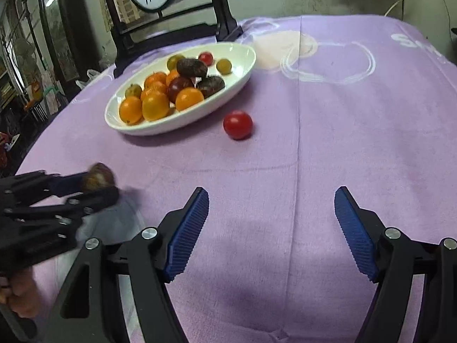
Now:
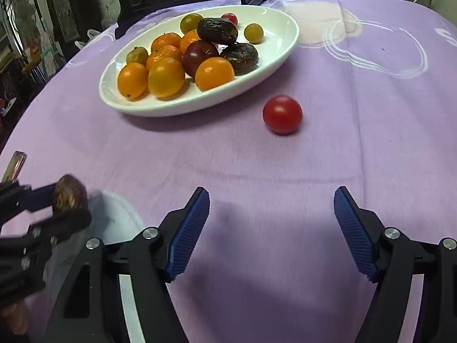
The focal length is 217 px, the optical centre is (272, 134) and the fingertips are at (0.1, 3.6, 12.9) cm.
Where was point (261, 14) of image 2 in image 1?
[229, 50]
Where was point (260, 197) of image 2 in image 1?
[219, 183]
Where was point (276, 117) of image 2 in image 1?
[232, 126]
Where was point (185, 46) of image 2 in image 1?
[169, 81]
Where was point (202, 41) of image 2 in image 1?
[180, 77]
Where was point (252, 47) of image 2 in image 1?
[219, 78]
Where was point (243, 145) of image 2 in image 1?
[210, 149]
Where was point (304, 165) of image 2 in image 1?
[253, 159]
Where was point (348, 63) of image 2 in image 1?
[296, 80]
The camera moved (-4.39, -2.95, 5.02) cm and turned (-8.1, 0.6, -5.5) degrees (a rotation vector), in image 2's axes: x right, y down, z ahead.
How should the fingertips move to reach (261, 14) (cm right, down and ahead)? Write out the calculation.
Same point in image 1: (229, 50)
Lens distortion: significant, but it mostly cancels in the depth
Corrected for the turn = (229, 50) rotated by (8.1, -0.6, 5.5) degrees = (234, 8)
Parallax in x = 234 - 261 = -27 px
Pixels from centre = 234 - 272 = -38 px
Depth = (focal length * move right - pixels from centre * move ahead) / parallax = (217 * (-4.39) - (-38) * 5.02) / (-27) = (-952.63 - (-190.76)) / (-27) = -761.87 / (-27) = 28.2 cm
Right of the camera: about -1.6 cm
Down from the camera: about -17.5 cm
Offset = (right, down, depth) - fingertips = (-1.6, -17.5, 28.2) - (0.1, 3.6, 12.9) = (-1.7, -21.1, 15.3) cm
Would the fingertips close on that exact spot? no
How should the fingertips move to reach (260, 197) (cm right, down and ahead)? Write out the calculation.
Same point in image 1: (219, 183)
Lens distortion: small
Corrected for the turn = (219, 183) rotated by (8.1, -0.6, 5.5) degrees = (215, 146)
Parallax in y = 146 - 197 = -51 px
Pixels from centre = 146 - 134 = 12 px
Depth = (focal length * move down - pixels from centre * move ahead) / parallax = (217 * (-2.95) - 12 * 5.02) / (-51) = (-640.15 - 60.24) / (-51) = -700.39 / (-51) = 13.7 cm
Right of the camera = (x - centre x) * depth / focal length = (260 - 272) * 13.7 / 217 = -0.8 cm
Down from the camera = (y - centre y) * depth / focal length = (197 - 134) * 13.7 / 217 = 4.0 cm
Offset = (right, down, depth) - fingertips = (-0.8, 4.0, 13.7) - (0.1, 3.6, 12.9) = (-0.9, 0.4, 0.8) cm
Would the fingertips close on that exact spot? maybe
